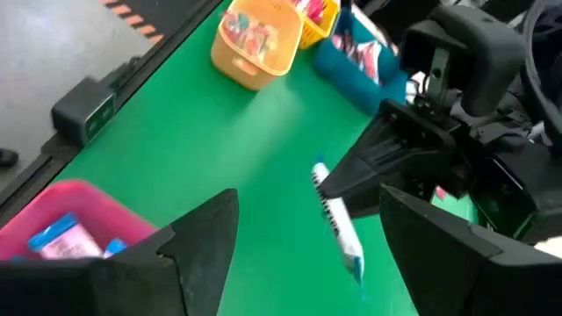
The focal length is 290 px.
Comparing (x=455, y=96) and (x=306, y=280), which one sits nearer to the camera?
(x=455, y=96)

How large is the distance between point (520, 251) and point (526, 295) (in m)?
0.014

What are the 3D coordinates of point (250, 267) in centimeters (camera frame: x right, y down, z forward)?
(-3.4, 12.6, 32.0)

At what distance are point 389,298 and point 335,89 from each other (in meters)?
0.358

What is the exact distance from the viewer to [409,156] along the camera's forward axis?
0.579ft

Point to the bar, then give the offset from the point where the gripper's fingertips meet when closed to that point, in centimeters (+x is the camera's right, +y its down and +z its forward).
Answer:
(338, 223), offset (2.4, 2.2, 6.0)

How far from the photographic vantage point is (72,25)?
112.5cm

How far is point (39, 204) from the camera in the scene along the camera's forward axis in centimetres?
19.2

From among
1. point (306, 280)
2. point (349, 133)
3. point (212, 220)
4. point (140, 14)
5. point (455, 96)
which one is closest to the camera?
point (212, 220)

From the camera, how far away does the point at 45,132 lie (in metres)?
0.970

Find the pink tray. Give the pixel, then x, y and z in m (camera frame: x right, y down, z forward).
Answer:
(98, 205), at (-0.139, 0.038, 0.216)

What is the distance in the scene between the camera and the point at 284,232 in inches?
14.20

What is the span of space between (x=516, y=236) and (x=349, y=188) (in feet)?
0.356

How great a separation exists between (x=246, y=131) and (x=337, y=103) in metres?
0.214

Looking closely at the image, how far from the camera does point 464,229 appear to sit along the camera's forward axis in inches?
2.82

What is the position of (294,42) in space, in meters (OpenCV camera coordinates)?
(0.020, -0.162, 0.408)

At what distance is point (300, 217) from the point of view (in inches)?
15.08

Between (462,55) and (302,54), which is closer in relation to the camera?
(462,55)

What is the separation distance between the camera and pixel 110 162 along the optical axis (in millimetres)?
277
